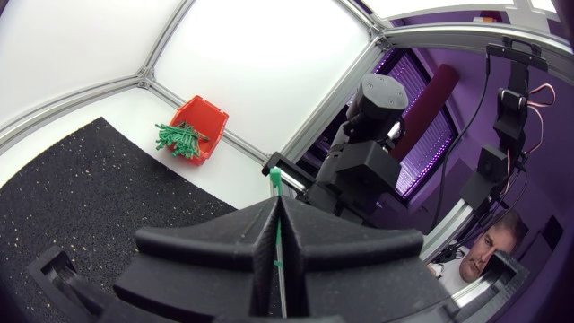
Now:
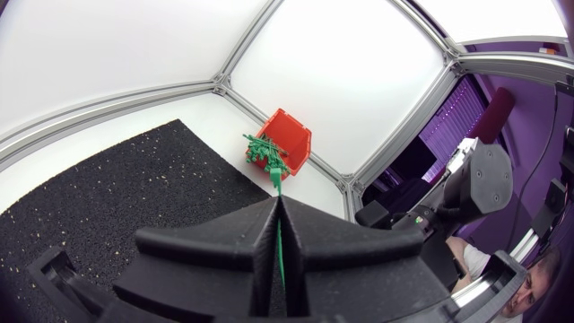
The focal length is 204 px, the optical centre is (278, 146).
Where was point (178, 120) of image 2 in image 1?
[101, 118]
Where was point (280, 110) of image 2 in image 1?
[197, 97]
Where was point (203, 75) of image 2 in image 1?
[127, 71]
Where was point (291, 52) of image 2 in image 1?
[210, 39]
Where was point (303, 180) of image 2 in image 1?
[224, 164]
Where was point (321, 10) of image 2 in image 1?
out of view
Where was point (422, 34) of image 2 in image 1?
[346, 12]
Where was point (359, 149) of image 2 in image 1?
[282, 128]
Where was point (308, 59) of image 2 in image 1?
[225, 45]
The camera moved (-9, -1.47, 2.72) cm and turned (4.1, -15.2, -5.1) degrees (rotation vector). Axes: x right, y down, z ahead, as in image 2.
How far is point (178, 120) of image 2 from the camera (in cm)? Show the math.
Same point in image 1: (101, 118)
Lens distortion: too large to triangulate
Depth ≈ 47.1 cm
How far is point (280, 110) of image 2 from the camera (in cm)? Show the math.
Same point in image 1: (197, 97)
Lens distortion: too large to triangulate
Depth ≈ 68.0 cm
